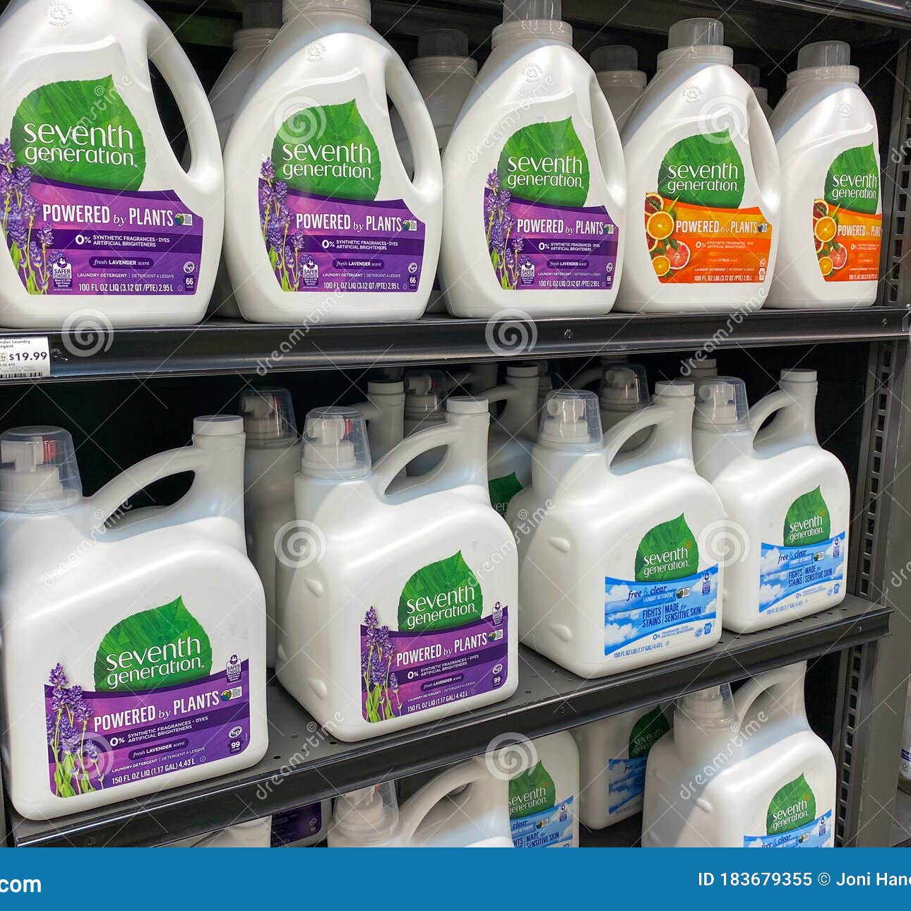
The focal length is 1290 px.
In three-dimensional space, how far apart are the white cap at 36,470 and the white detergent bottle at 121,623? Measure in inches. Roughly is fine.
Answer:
Roughly 5 inches.
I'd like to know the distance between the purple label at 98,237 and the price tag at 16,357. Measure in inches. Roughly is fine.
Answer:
Straight line: 4 inches.
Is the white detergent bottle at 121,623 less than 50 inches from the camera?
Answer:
yep
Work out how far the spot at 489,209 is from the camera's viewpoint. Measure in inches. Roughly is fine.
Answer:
Depth: 42 inches.
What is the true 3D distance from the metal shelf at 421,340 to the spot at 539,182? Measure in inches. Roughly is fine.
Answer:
roughly 7 inches
